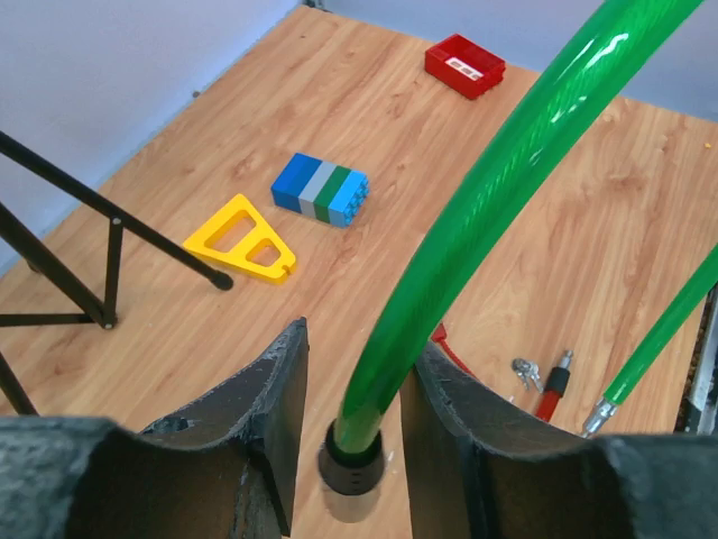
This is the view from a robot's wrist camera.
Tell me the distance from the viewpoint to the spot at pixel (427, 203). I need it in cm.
58.7 centimeters.
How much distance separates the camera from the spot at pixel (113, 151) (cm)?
65.3 centimeters.
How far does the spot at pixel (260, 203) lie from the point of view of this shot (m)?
0.602 meters.
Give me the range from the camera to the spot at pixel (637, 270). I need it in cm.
52.2 centimeters.
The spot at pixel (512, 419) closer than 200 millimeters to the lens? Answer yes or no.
Yes.
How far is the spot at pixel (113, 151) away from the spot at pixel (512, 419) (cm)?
69.9 centimeters.
